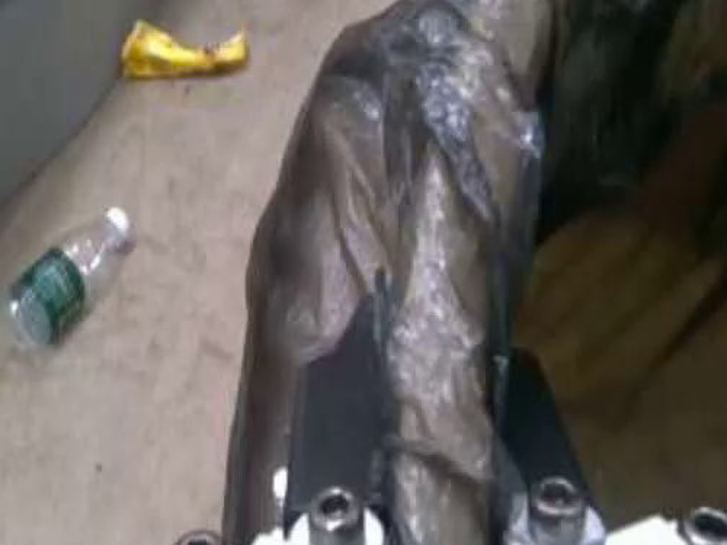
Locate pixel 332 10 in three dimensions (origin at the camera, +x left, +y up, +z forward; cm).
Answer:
(5.5, 33.9, 123.9)

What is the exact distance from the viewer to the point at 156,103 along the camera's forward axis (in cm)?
108.5

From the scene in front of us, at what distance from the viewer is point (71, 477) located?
0.673m

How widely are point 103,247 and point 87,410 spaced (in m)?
0.178

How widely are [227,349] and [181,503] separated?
6.05 inches

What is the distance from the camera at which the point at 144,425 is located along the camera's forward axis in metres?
0.708

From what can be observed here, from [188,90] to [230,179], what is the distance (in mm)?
213

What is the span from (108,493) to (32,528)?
0.231 ft

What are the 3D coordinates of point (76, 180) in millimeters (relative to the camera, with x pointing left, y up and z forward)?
(398, 95, 971)

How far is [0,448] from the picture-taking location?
2.279 feet

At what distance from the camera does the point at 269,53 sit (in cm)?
116.2

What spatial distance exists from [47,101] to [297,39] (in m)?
0.401

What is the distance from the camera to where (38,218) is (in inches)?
36.36

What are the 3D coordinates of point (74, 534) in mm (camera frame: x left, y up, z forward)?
(266, -181, 635)

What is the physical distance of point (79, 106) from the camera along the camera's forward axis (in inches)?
41.56

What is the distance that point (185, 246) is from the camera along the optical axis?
879 mm

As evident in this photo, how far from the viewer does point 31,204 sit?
942 millimetres
